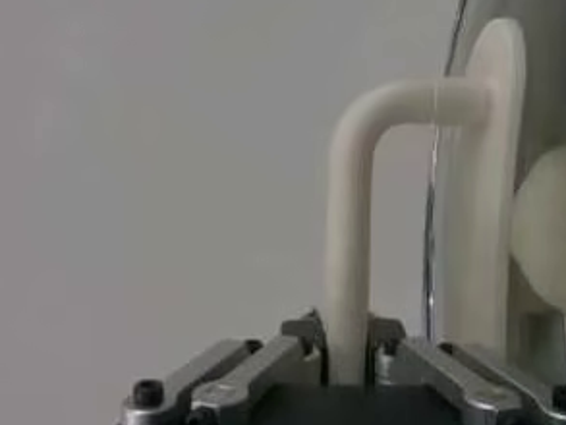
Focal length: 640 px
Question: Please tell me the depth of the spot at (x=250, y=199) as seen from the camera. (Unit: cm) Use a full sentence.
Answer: From the viewpoint of this photo, the spot at (x=250, y=199) is 52 cm away.

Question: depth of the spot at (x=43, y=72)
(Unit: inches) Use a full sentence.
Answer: Looking through the camera, the spot at (x=43, y=72) is about 19 in away.

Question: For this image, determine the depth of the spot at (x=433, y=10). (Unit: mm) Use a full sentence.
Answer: Measured from the camera, the spot at (x=433, y=10) is 468 mm away.

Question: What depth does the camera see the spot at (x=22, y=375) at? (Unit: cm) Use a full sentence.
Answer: From where the picture was taken, the spot at (x=22, y=375) is about 56 cm away.

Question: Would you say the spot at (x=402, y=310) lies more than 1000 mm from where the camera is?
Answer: no

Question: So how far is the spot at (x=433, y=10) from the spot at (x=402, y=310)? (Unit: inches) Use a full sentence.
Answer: The distance from the spot at (x=433, y=10) to the spot at (x=402, y=310) is 10 in.

